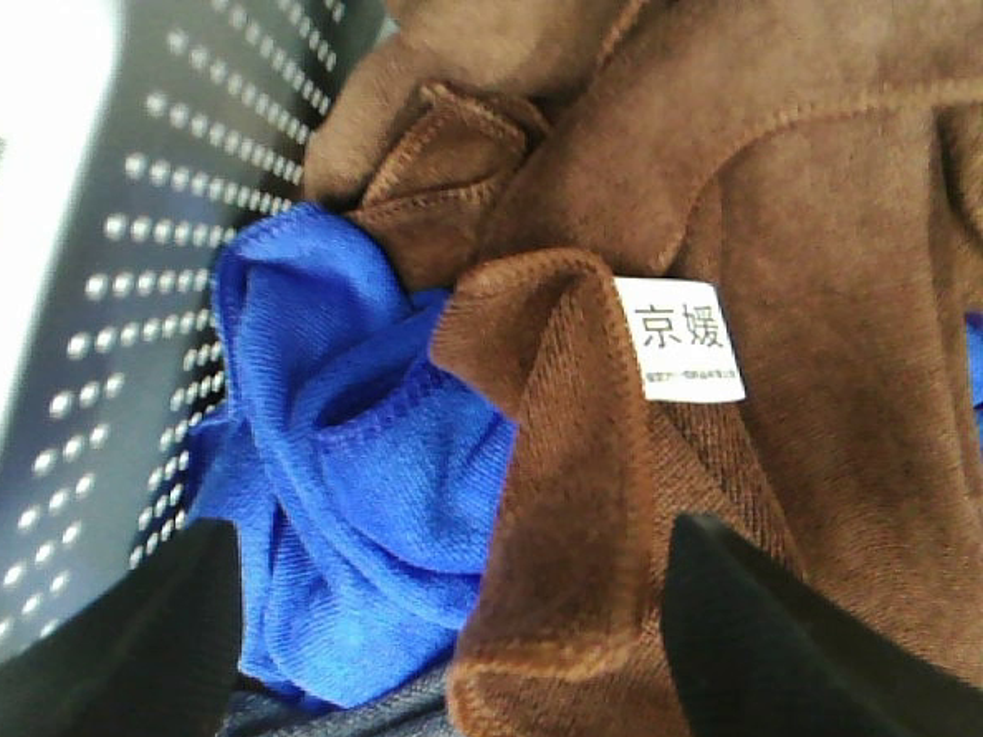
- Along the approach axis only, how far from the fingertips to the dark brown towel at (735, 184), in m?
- The dark brown towel at (735, 184): 0.082 m.
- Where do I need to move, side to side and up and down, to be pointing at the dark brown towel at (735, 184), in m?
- It needs 0.065 m to the right and 0.044 m up.
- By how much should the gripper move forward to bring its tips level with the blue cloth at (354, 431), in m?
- 0.057 m.
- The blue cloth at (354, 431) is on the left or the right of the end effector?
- From what I can see, left.
